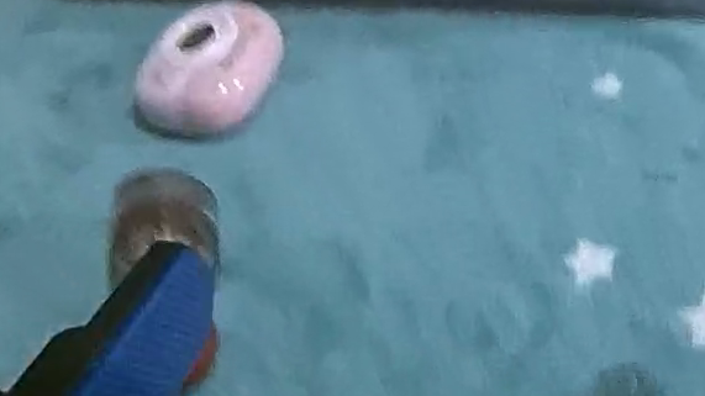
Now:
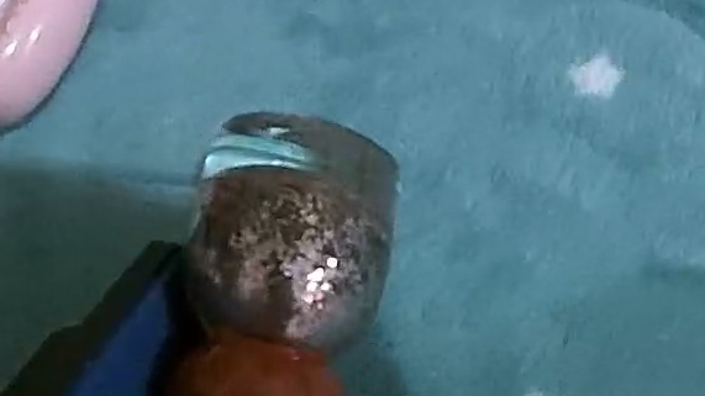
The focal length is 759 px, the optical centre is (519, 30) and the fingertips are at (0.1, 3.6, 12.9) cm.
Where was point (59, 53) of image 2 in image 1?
[262, 88]
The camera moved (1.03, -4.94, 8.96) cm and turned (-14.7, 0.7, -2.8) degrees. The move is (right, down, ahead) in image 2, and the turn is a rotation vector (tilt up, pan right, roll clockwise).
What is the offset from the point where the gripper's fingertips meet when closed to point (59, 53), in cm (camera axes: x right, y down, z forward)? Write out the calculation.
Same point in image 1: (262, 88)
Lens distortion: too large to triangulate
Depth ≈ 13.4 cm
Right of the camera ≈ -9.4 cm
Down from the camera ≈ 0.5 cm
From the fingertips = (right, down, depth) − fingertips = (-9.4, 0.5, 13.4) − (0.1, 3.6, 12.9) = (-9.5, -3.1, 0.5) cm
Between the fingers? no
